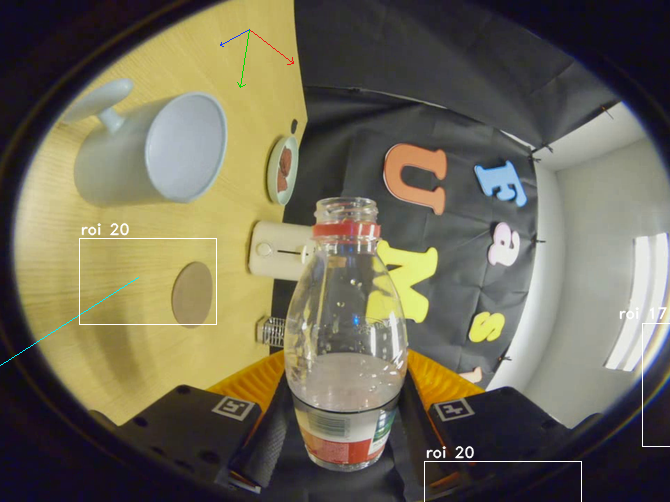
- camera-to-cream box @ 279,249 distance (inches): 18.2
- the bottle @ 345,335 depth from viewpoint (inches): 3.4
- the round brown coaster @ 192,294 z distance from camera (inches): 10.2
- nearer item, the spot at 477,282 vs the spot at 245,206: spot at 245,206
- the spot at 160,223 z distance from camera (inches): 7.2
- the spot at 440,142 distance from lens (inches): 34.0
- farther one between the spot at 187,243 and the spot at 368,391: spot at 187,243
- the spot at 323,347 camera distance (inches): 3.4
